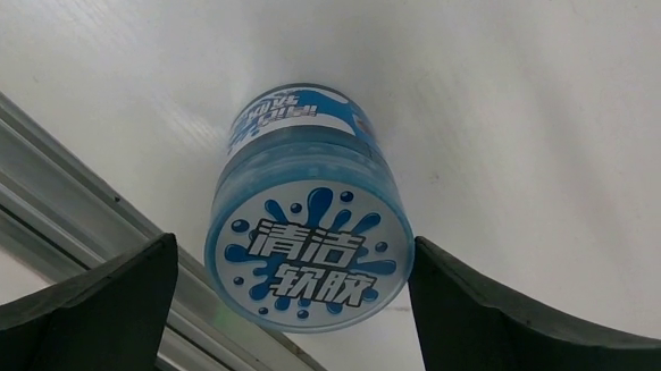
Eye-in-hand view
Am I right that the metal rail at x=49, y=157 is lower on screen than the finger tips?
No
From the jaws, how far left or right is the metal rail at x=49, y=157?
Left 0.106 m
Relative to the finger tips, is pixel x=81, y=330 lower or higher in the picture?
Lower
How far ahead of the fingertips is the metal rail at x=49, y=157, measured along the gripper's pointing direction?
About 0.051 m
